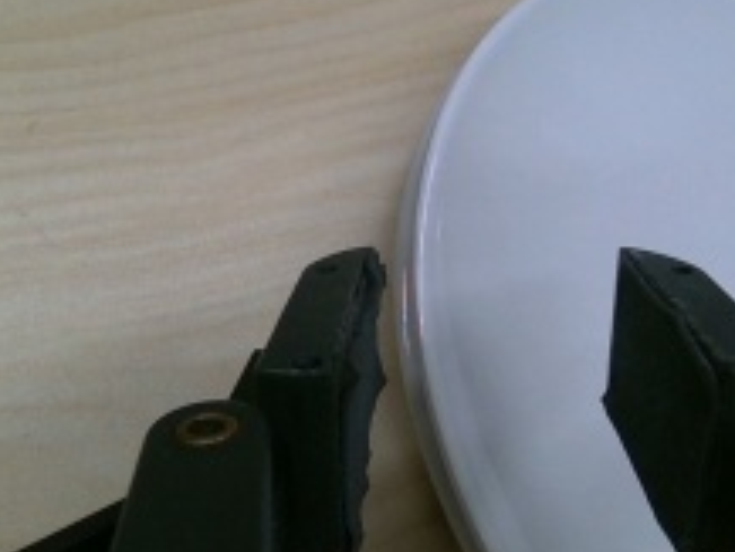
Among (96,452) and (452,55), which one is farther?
(452,55)

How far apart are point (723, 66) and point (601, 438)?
0.111 meters

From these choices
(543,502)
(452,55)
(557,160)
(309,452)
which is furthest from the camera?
(452,55)

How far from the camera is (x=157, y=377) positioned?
141 millimetres

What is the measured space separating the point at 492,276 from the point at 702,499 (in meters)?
0.068

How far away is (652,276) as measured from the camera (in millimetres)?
85

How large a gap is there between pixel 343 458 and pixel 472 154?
8.3 cm

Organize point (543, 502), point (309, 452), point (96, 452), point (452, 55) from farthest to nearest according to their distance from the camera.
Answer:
point (452, 55)
point (96, 452)
point (543, 502)
point (309, 452)

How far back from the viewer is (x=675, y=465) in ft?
0.251

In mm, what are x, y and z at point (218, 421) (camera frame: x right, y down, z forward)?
(-14, 14, 70)

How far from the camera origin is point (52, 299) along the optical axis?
144 mm

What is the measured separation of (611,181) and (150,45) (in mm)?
109

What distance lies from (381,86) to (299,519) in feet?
0.416

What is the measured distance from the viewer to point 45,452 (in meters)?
0.132

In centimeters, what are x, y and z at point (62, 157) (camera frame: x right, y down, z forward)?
(-6.2, -2.4, 15.6)

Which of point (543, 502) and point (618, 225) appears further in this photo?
point (618, 225)

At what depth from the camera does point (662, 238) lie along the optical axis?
16.2cm

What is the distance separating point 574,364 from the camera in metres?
0.132

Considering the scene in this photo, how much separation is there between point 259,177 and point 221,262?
0.071 ft

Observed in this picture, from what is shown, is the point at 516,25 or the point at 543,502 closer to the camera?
the point at 543,502

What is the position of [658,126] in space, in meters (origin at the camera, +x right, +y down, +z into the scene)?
(0.070, -0.036, 0.170)

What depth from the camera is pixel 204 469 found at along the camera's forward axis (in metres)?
0.063

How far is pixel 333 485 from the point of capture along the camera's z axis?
0.073 metres
